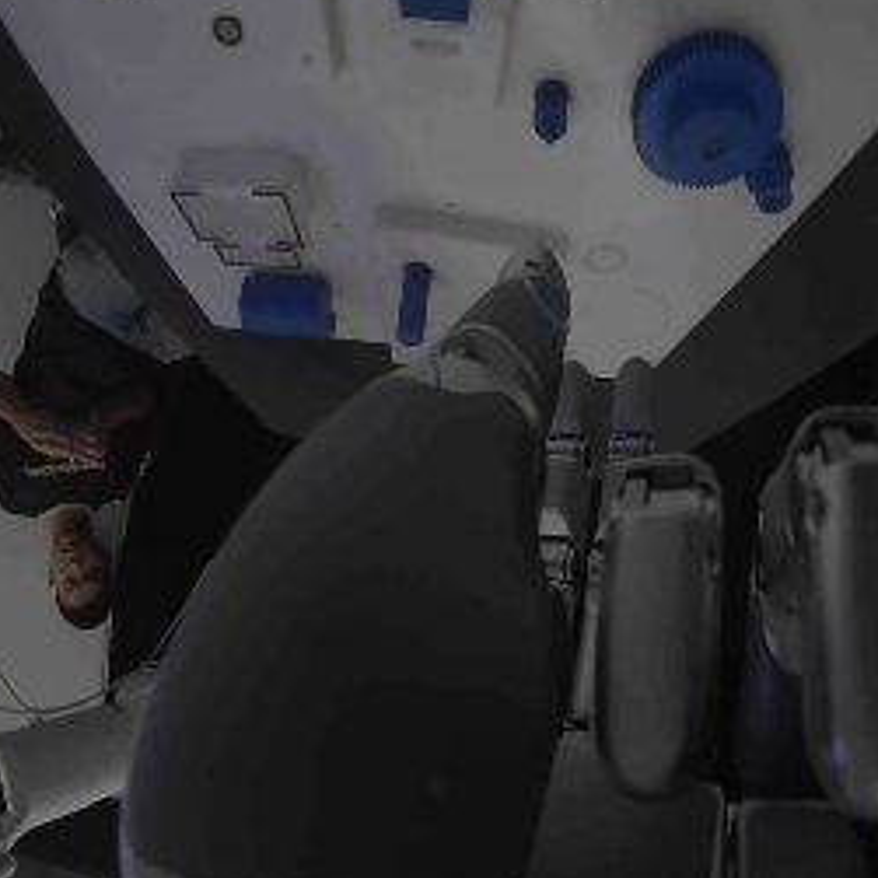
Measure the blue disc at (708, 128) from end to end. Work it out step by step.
Actual size ≈ 4.8 cm
Edges: (708, 36), (708, 187)
Apparent size = 187 − 36 = 151 px
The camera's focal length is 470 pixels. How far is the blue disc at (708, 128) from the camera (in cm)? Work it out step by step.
Depth = focal length × actual size ÷ apparent size = 470 × 4.8 ÷ 151 = 14.9 cm
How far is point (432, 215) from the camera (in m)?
0.238
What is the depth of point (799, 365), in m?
0.301
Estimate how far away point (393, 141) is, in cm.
20.0
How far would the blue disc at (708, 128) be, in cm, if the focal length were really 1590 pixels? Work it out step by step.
Depth = focal length × actual size ÷ apparent size = 1590 × 4.8 ÷ 151 = 50.5 cm
